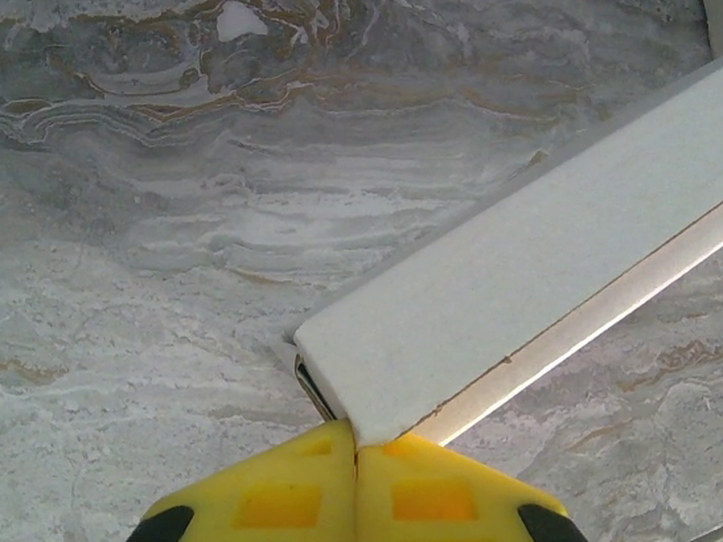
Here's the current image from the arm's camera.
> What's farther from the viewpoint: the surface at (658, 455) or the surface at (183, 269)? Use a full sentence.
Seen from the camera, of the surface at (658, 455) and the surface at (183, 269) the further one is the surface at (658, 455).
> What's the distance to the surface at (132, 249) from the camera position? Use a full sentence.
The camera is separated from the surface at (132, 249) by 0.208 meters.
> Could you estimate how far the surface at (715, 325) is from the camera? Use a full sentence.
The surface at (715, 325) lies at roughly 0.268 meters from the camera.
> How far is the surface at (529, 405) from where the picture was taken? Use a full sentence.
Relative to the camera, the surface at (529, 405) sits at a depth of 0.243 meters.
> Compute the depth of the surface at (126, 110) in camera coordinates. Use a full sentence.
The distance between the lens and the surface at (126, 110) is 0.210 meters.
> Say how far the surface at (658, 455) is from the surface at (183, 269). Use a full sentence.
As the crow flies, the surface at (658, 455) to the surface at (183, 269) is 0.241 meters.
